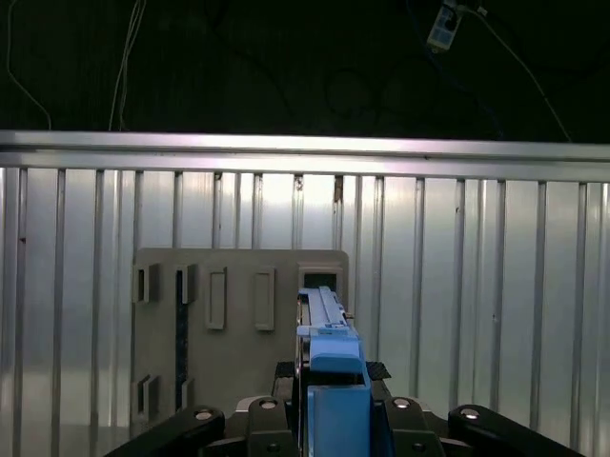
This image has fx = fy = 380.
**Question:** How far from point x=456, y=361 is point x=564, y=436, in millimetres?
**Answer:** Straight line: 129 mm.

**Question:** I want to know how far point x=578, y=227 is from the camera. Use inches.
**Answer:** It's about 14.5 in away.

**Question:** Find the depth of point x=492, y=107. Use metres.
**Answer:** About 1.198 m from the camera.

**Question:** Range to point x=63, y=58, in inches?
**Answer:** I'd say 49.0 in.

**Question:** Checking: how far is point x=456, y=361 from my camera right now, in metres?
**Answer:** 0.370 m, roughly.

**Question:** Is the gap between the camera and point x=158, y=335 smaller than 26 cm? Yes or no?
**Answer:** no

